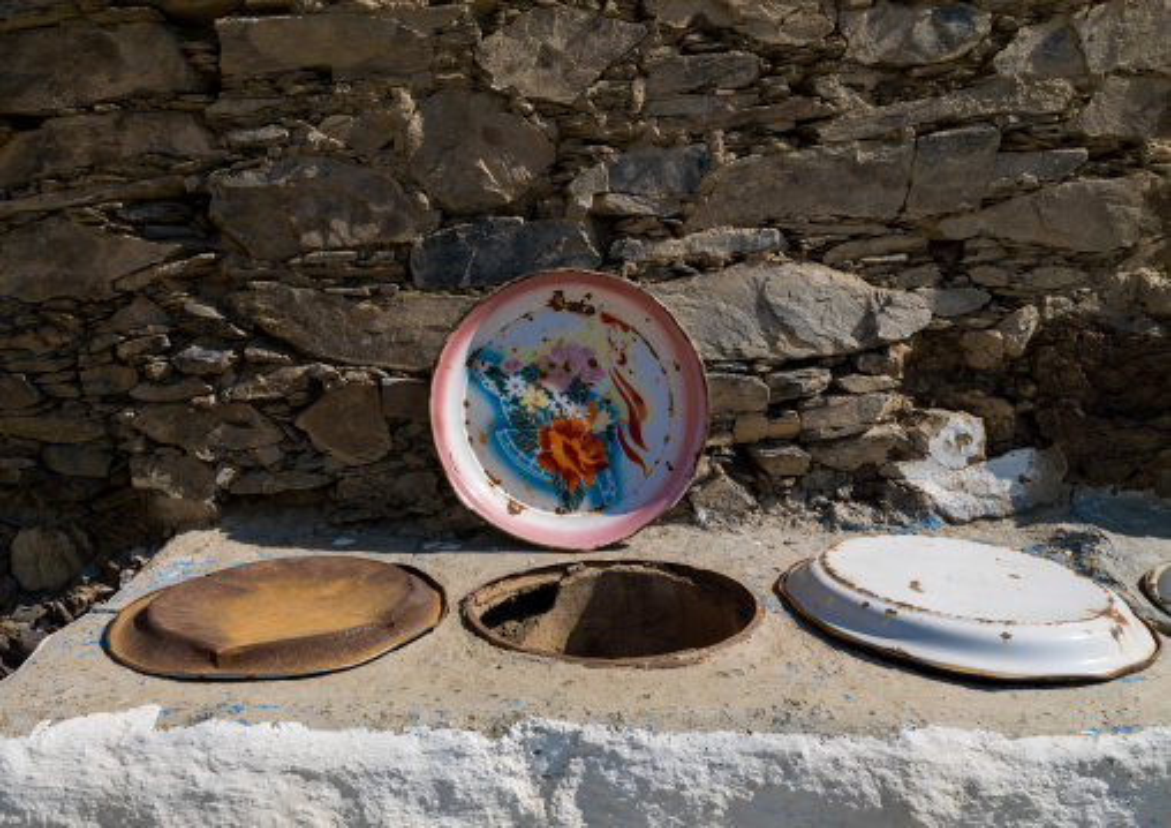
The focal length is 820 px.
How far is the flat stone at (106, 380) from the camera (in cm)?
249.0
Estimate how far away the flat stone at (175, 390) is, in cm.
246.1
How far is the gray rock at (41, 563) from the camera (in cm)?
257.8
